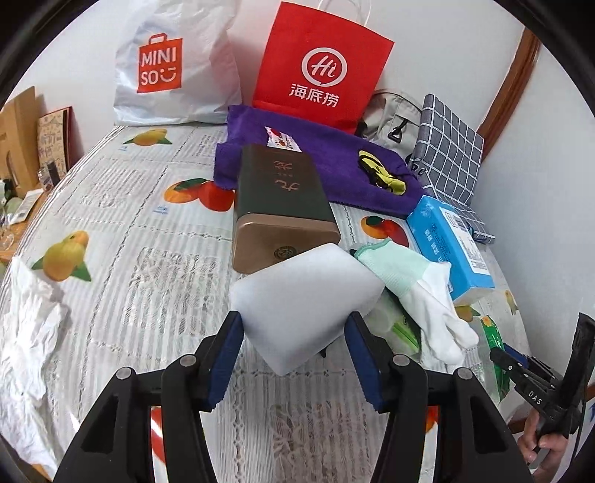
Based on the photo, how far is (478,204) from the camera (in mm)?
578

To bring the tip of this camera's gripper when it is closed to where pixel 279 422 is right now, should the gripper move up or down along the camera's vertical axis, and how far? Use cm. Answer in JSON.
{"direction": "down", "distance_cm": 8.1}

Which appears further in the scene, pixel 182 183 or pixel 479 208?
pixel 479 208

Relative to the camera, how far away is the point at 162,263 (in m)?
0.17

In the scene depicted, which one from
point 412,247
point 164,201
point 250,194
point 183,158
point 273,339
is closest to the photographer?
point 273,339

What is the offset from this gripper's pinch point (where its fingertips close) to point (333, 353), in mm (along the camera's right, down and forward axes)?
(33, 43, 42)

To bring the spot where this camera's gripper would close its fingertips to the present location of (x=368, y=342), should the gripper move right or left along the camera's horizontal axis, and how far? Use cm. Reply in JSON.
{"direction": "right", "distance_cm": 3.0}

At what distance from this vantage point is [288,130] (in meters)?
0.38

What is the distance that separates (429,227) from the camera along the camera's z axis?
0.28 meters

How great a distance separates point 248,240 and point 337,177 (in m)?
0.16

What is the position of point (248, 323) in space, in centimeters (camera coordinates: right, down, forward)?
(-2.3, 3.3, 10.9)

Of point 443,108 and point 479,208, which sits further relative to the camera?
point 479,208

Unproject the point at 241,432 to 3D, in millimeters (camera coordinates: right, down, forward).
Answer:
(-35, 118, 118)

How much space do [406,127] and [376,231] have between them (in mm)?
321

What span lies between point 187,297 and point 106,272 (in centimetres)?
8.3

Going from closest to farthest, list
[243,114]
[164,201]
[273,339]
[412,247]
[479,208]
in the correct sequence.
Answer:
[273,339], [164,201], [412,247], [243,114], [479,208]

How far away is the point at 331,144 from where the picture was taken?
1.332 ft

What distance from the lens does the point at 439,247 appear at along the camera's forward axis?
10.21 inches

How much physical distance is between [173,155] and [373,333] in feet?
1.07

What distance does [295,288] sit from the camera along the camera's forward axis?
111mm

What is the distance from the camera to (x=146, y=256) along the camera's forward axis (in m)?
0.17

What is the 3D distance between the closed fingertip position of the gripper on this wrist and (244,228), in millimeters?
68

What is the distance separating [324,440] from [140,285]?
18.9 centimetres

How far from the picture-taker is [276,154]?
213 millimetres

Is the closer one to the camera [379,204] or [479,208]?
[379,204]

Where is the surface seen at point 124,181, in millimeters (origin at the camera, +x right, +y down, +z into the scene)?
(-212, -96, 216)

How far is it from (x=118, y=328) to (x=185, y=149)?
10.36 inches
